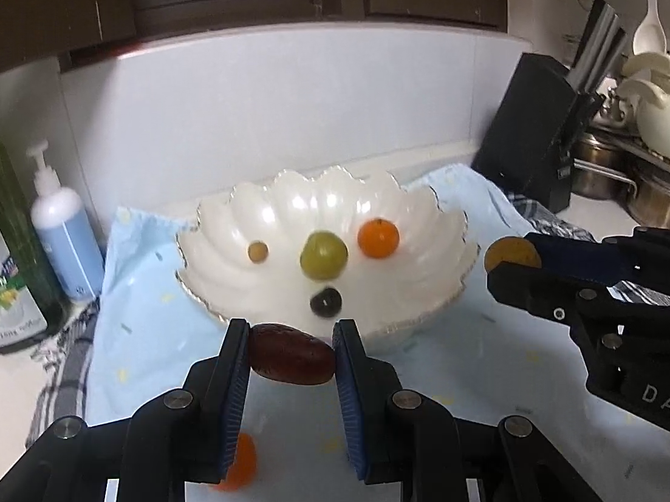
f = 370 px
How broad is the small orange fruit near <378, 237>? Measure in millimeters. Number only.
46
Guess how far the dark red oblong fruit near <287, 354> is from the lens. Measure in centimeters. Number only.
11.2
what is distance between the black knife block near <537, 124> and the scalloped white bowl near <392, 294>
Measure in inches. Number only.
13.2
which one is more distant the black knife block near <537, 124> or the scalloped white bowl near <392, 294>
black knife block
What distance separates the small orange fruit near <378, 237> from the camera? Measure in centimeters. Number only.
39.4
